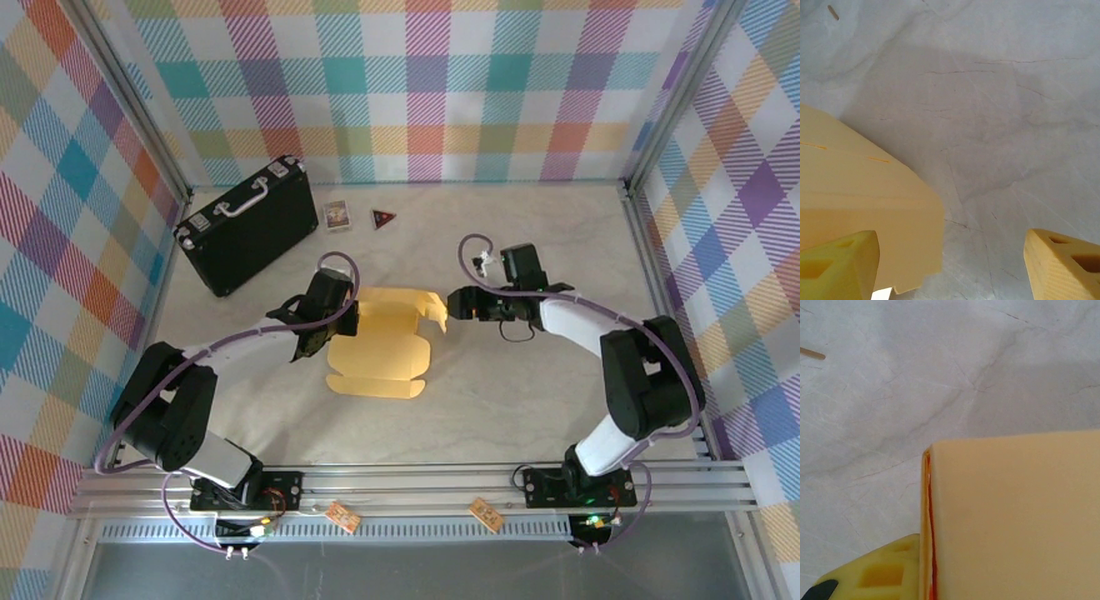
Prompt: Can you tell how far the surface at (982,406) is from the camera?
[A] 7.2 in
[B] 70.7 in
[C] 32.9 in
[D] 15.4 in
Response: [A] 7.2 in

Prompt: Can you tell how far the surface at (974,311) is from the camera?
[A] 4.3 in
[B] 1.3 in
[C] 7.9 in
[D] 2.3 in
Response: [C] 7.9 in

Prompt: Can you tell how far the surface at (839,373) is from the camera?
[A] 11.6 in
[B] 19.3 in
[C] 32.2 in
[D] 7.0 in
Response: [D] 7.0 in

Prompt: Can you tell how far the surface at (819,539) is from the camera?
[A] 5.9 in
[B] 10.9 in
Response: [A] 5.9 in

